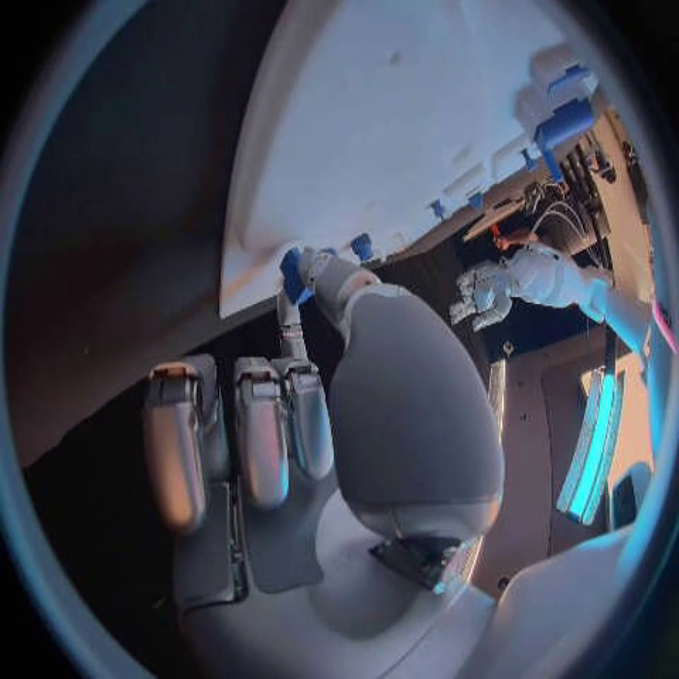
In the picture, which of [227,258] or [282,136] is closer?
[282,136]

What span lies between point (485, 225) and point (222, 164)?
189.2 cm

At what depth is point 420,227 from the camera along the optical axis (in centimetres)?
28.9

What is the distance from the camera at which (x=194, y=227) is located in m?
0.08

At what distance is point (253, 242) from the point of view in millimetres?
81

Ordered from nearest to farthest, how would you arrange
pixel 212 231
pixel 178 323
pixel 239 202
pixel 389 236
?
1. pixel 239 202
2. pixel 212 231
3. pixel 178 323
4. pixel 389 236

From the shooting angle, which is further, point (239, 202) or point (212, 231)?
point (212, 231)

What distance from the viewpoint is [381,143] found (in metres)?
0.06

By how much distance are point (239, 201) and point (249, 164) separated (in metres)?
0.02

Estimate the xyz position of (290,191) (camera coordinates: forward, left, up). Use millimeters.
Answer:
(67, 17, 47)

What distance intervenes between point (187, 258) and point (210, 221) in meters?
0.03

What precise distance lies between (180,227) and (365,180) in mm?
97

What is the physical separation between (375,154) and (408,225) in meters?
0.21

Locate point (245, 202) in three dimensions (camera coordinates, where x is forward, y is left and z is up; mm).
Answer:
(64, 35, 43)

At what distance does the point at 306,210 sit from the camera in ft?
0.28

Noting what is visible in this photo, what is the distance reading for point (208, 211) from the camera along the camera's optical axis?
0.246 feet

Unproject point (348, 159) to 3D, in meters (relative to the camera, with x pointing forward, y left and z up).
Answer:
(0.065, -0.006, 0.059)

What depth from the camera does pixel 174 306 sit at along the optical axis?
11.9cm

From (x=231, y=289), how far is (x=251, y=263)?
0.100ft

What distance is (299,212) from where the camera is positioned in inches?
3.33

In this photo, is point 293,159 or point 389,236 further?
point 389,236

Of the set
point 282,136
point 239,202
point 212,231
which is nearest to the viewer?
point 282,136

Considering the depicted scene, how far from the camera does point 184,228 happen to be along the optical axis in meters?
0.07
